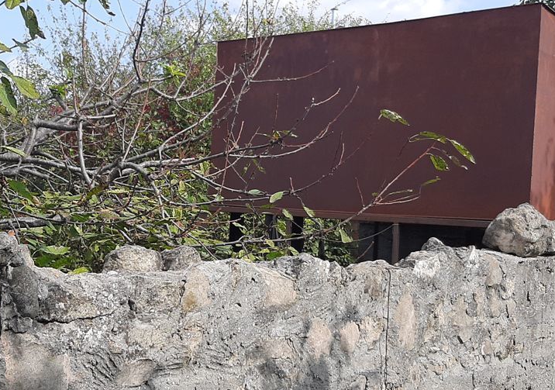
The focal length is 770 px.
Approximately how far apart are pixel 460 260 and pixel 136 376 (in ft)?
6.11

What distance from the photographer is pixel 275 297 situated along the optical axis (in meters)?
2.65

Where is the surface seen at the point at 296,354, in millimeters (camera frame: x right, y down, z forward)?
(66, 562, 2719)

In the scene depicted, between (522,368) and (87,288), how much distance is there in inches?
108

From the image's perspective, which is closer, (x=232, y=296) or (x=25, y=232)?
(x=232, y=296)

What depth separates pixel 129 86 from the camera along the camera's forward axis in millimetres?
3600

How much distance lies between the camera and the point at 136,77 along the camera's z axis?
11.1ft

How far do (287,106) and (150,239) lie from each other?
149 inches

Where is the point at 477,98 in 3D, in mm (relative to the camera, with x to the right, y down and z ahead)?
(1566, -761, 6047)

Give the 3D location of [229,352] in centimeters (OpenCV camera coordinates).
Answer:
(-16, 51, 248)

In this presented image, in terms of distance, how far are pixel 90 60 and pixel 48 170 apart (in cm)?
143

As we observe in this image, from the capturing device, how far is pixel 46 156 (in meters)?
3.87

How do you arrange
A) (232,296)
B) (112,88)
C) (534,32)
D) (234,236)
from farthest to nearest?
(234,236) → (534,32) → (112,88) → (232,296)

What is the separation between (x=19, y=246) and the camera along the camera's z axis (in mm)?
1922

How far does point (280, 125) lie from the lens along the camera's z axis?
7.12m

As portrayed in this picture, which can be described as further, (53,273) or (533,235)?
(533,235)

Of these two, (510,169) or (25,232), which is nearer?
(25,232)

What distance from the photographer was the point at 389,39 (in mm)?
6481

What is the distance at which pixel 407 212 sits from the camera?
642 centimetres

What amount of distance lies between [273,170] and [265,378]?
462cm

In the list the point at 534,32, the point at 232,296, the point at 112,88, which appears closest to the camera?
the point at 232,296

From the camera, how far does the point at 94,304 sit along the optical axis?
2.09 m

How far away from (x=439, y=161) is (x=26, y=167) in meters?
1.91
